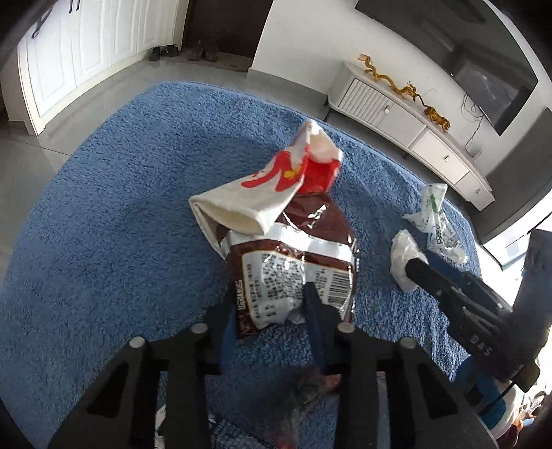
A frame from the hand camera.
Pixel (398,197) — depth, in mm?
Approximately 220 millimeters.

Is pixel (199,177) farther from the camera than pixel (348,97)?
No.

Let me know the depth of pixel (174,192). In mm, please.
Approximately 142 millimeters.

